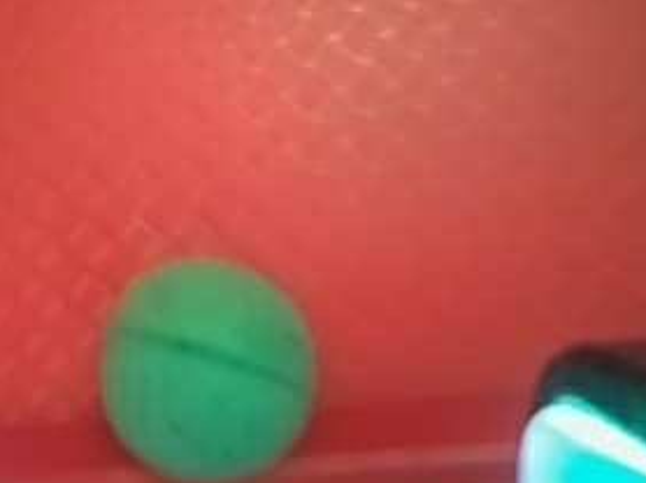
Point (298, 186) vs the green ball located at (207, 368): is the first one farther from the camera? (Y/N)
Y
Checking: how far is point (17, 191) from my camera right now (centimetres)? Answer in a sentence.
From the lens, point (17, 191) is about 17.1 cm away.
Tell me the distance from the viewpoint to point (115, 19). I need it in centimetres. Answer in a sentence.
Seen from the camera, point (115, 19) lies at a depth of 17.2 cm.
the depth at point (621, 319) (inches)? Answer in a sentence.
The depth of point (621, 319) is 7.0 in.
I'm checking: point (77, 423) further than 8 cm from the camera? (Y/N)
Y
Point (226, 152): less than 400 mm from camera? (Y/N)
Y
